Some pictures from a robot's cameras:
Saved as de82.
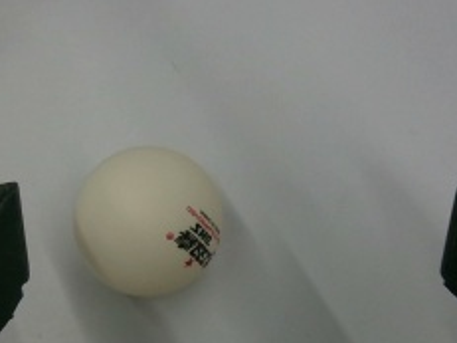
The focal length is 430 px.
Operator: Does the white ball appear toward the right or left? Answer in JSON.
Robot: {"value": "left"}
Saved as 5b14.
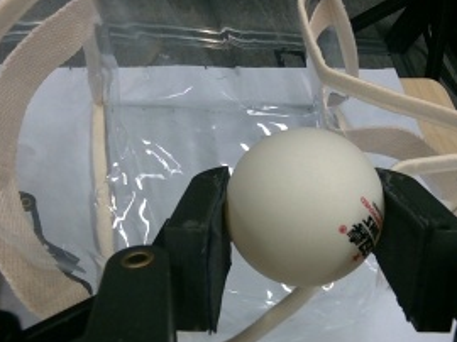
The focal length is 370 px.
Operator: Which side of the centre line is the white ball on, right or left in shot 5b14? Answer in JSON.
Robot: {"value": "right"}
